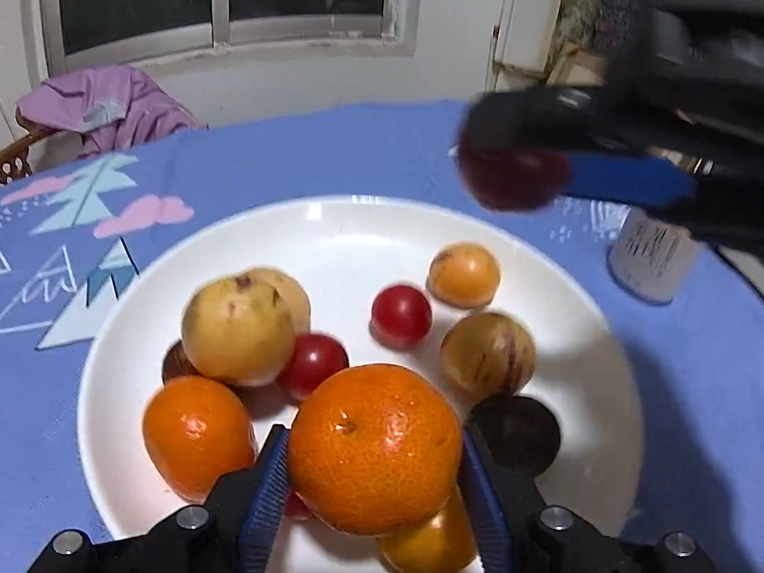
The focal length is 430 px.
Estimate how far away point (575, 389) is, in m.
0.202
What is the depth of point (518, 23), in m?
1.114
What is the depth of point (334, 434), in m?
0.097
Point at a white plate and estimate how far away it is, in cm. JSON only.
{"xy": [604, 359], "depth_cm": 19.8}
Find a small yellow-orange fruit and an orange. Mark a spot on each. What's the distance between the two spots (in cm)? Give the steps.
Small yellow-orange fruit: pixel (431, 545), depth ≈ 12.4 cm
Orange: pixel (374, 448), depth ≈ 9.4 cm
Difference across the image ≈ 4.6 cm
Depth difference = 12.4 - 9.4 = 3.0 cm
Straight-line distance = sqrt(difference across the image^2 + depth difference^2) = sqrt(4.6^2 + 3.0^2) = 5.5 cm
